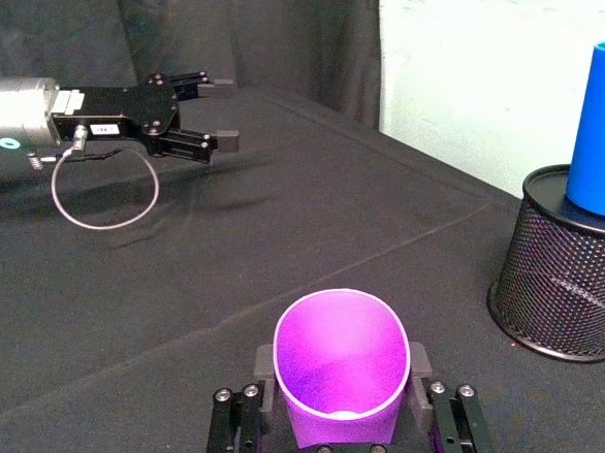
**Judging by depth only, is the point at (x=422, y=268) nearer to the viewer than the point at (x=540, y=158)? (yes/no)**
Yes.

**What's the length of the vector from the point at (x=602, y=328) to the point at (x=361, y=67) (centimeters)? Leave out the unit.**
82.7

**Is the distance from the camera to the point at (x=68, y=200) smaller than the distance from the camera to the point at (x=602, y=328)? (yes/no)**
No.

**How far does the point at (x=361, y=67) lie from the point of view of this shot (centimeters)? Leave out the unit.**
94.2

**Of the point at (x=241, y=402) and the point at (x=184, y=329), is the latter farther from the camera? (yes/no)**
Yes.

**What's the distance between the point at (x=68, y=200) and the point at (x=422, y=268) (centimeters)? Leave out the unit.**
38.4

